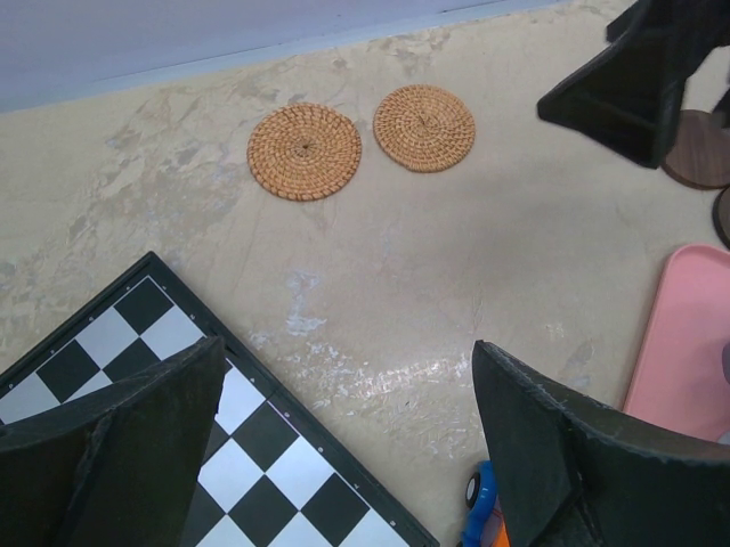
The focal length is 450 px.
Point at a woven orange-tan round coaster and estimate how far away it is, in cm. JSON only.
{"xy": [305, 148], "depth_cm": 42.1}
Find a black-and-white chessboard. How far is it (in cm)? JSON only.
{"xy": [280, 484], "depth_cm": 31.2}
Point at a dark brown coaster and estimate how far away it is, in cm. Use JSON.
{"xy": [698, 160], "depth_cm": 42.8}
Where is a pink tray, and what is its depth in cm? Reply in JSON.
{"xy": [680, 390], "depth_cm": 35.9}
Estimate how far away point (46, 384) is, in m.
0.329
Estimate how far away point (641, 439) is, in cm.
7.0
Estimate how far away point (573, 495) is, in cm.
7.6
